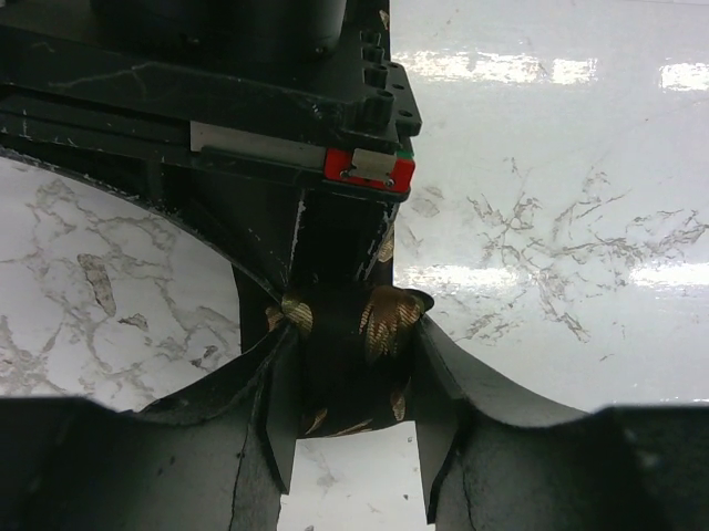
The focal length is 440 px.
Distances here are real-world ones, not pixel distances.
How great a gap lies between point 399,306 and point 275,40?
7.3 centimetres

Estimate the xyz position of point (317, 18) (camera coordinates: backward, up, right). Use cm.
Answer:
(-9.1, 5.2, -0.9)

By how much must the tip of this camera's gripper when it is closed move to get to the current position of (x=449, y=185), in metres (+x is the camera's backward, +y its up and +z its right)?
(-0.026, 0.052, 0.037)

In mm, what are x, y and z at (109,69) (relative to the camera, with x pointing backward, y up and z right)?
(-78, 36, -46)

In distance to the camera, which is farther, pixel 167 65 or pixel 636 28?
pixel 636 28

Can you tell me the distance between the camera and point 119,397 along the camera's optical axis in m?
0.183

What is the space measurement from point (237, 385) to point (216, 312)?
0.100m

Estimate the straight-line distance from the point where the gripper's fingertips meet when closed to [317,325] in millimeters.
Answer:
29

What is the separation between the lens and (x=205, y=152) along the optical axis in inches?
3.66

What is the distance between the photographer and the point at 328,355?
12.4cm

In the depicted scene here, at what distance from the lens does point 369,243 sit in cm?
12.4

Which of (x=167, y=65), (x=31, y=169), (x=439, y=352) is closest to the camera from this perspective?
(x=167, y=65)

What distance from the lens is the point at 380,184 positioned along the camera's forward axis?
0.325ft

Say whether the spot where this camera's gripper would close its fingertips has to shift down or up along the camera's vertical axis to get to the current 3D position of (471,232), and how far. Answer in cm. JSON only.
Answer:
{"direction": "up", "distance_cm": 3.3}

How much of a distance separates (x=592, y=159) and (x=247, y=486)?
0.578 ft

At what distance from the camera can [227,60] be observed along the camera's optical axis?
85mm

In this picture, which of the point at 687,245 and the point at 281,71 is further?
the point at 687,245

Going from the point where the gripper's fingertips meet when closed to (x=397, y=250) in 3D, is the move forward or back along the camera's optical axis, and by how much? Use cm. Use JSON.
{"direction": "forward", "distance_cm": 3.0}

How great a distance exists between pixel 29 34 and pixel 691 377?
0.883 feet

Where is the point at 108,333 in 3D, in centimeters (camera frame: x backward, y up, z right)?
(-17.7, -2.7, -10.4)

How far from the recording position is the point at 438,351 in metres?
0.105

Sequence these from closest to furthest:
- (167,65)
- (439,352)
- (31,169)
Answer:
(167,65) < (439,352) < (31,169)

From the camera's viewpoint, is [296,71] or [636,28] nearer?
[296,71]

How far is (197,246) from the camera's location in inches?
6.77

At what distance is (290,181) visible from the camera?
0.319 ft

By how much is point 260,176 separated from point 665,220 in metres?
0.179
